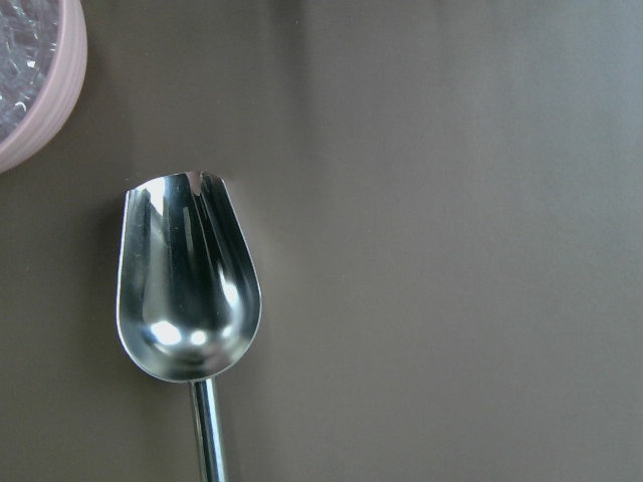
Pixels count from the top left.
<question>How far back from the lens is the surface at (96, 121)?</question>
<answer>~0.343 m</answer>
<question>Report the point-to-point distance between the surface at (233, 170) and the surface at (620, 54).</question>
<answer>~0.308 m</answer>
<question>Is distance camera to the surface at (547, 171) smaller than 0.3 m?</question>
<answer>nope</answer>
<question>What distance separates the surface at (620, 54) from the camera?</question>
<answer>~0.354 m</answer>
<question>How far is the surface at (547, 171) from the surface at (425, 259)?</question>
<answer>~0.115 m</answer>
